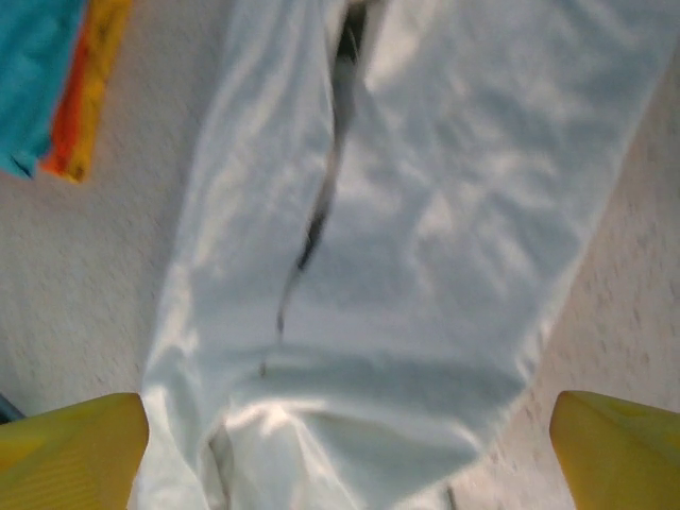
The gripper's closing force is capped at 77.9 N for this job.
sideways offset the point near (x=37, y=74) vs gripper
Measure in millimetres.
229 millimeters left.

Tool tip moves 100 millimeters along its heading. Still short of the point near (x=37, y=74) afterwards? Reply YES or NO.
YES

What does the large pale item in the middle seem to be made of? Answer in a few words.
Smooth, shiny fabric

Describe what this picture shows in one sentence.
A pale, shiny garment or cloth lies on a light speckled surface between two yellow gripper fingers, with some teal, orange and yellow items in the top left corner.

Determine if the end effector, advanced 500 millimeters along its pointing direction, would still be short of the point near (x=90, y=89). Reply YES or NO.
NO

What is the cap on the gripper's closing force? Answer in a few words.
77.9 N

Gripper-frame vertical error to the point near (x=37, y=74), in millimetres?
It's 60 millimeters up.

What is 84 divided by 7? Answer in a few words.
12

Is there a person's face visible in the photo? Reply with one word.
No

